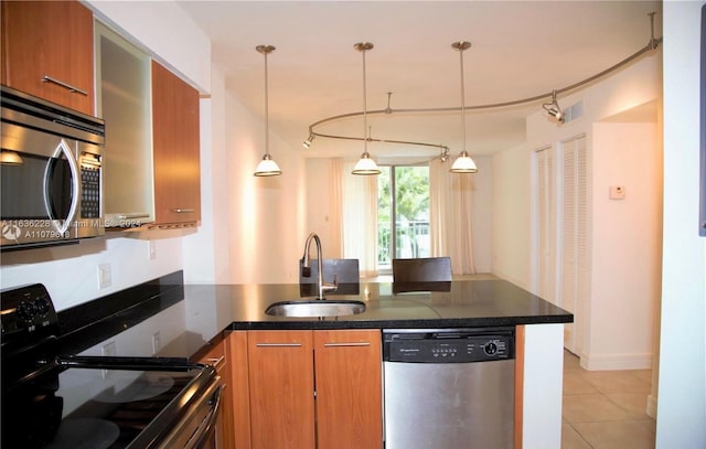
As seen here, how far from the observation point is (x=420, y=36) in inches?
103

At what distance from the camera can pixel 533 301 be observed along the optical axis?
2125mm

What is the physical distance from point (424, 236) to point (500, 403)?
7.13 meters

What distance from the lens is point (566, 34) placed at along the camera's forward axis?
2.63 m

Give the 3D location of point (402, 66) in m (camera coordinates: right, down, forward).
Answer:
(0.37, -1.20, 3.15)

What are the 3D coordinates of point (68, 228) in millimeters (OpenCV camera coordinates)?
(-849, 13, 1241)

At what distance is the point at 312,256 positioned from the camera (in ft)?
25.9

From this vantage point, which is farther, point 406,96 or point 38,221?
point 406,96

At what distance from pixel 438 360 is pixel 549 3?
1.95 meters

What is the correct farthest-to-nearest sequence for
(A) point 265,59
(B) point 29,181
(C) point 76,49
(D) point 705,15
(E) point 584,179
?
(E) point 584,179 > (A) point 265,59 > (D) point 705,15 > (C) point 76,49 > (B) point 29,181

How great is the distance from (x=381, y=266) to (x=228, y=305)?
6.96 meters

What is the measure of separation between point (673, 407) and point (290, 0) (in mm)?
2588

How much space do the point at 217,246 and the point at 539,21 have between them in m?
2.49

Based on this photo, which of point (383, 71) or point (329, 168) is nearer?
point (383, 71)

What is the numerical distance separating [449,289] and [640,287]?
2.17 meters

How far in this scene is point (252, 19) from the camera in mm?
2338

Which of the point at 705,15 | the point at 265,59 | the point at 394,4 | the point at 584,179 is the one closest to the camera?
the point at 705,15

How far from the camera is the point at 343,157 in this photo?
8570mm

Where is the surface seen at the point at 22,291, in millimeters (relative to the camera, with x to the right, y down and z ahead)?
(-1123, 229, 1412)

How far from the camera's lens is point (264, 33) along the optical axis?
252cm

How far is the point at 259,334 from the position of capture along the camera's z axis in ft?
6.18

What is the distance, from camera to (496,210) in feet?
27.3
